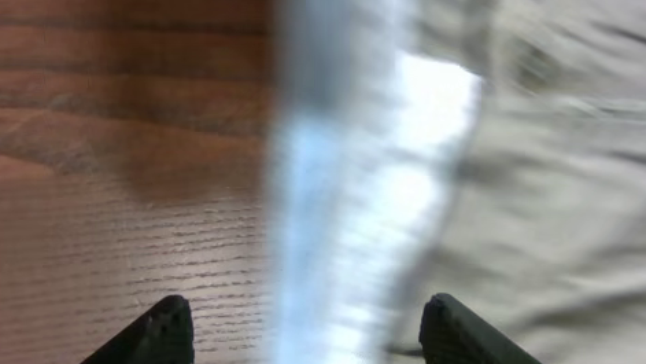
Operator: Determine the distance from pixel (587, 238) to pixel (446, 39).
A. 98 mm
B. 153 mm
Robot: A.
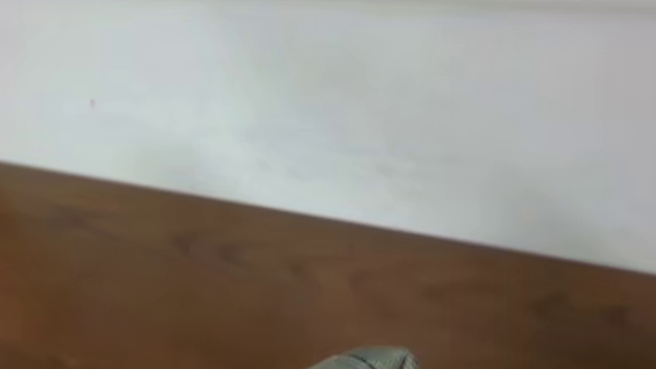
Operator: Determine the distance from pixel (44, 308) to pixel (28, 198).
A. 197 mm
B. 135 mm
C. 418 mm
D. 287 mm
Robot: D.
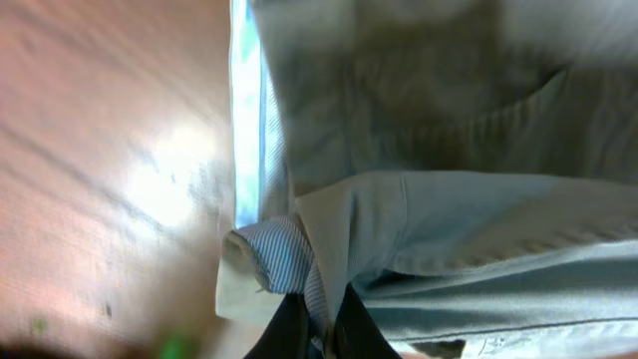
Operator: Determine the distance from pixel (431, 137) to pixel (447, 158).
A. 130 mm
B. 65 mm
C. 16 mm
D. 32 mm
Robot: C.
